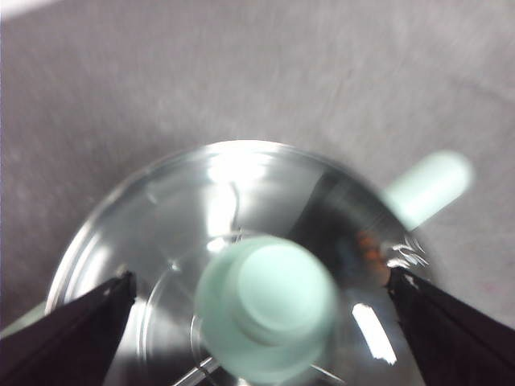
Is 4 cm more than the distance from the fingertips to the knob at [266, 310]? yep
